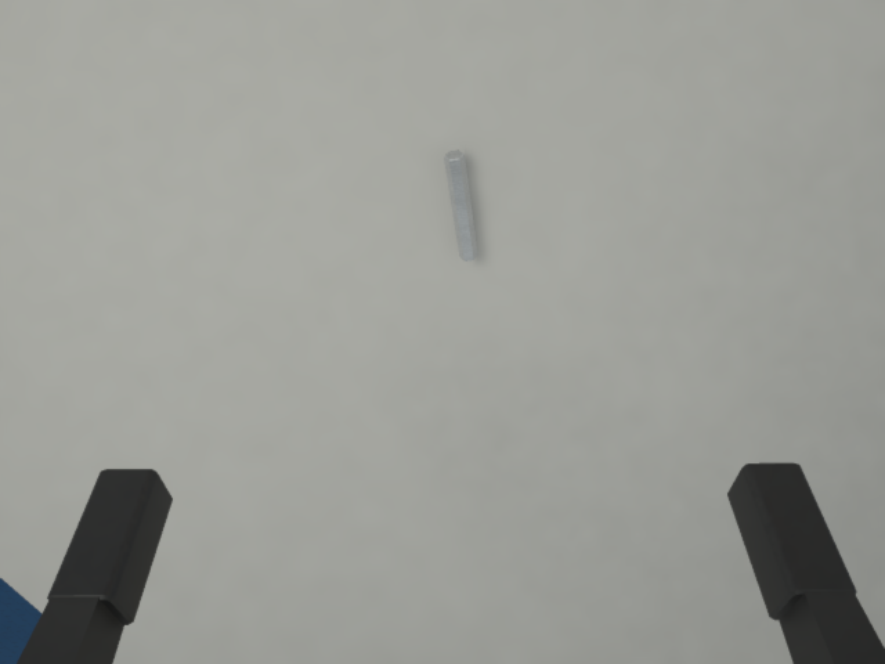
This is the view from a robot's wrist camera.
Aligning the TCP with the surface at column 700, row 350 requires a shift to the right.
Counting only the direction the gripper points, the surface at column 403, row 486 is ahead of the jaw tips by 10 cm.
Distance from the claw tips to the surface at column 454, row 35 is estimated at 11 cm.
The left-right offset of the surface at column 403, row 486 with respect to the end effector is 2 cm left.
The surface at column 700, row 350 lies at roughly 25 cm from the camera.
